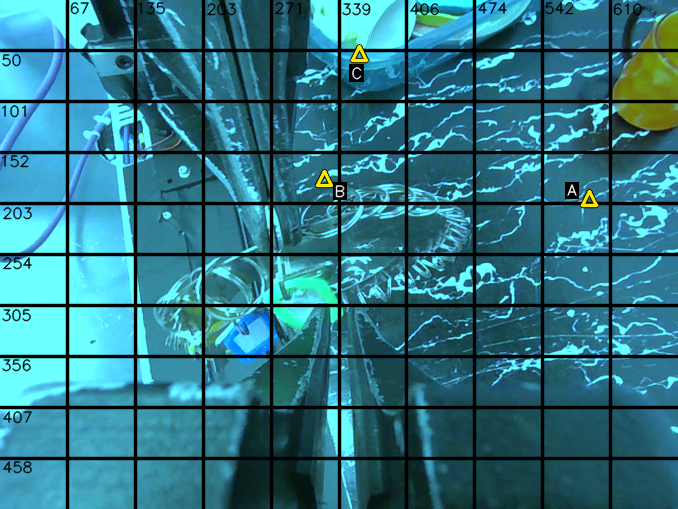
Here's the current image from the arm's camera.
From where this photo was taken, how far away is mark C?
Around 16.4 in
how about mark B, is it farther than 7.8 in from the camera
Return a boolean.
True
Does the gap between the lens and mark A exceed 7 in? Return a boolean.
True
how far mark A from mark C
Around 11.2 in
